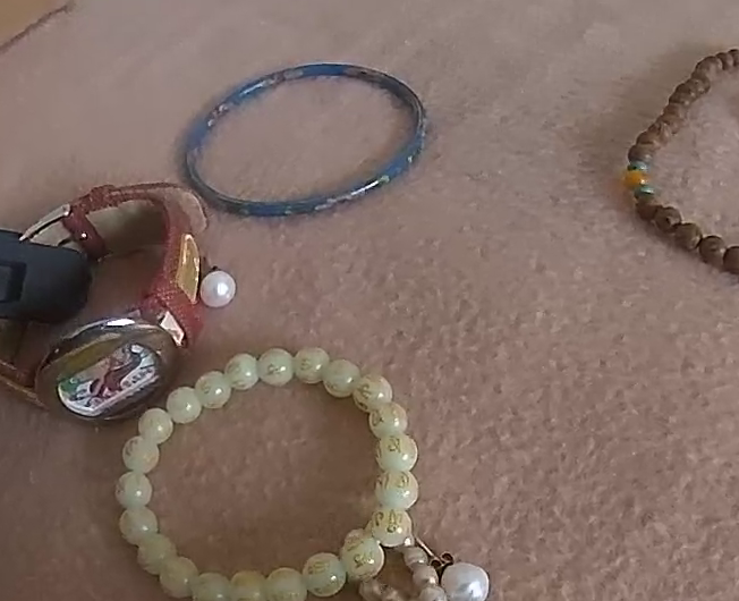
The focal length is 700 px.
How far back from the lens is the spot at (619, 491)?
about 123 millimeters
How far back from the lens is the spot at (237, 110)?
about 215 millimeters
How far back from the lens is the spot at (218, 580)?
about 119 millimeters
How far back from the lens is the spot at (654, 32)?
about 228 millimeters
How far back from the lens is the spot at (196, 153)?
about 203 millimeters
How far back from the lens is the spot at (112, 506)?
about 136 millimeters
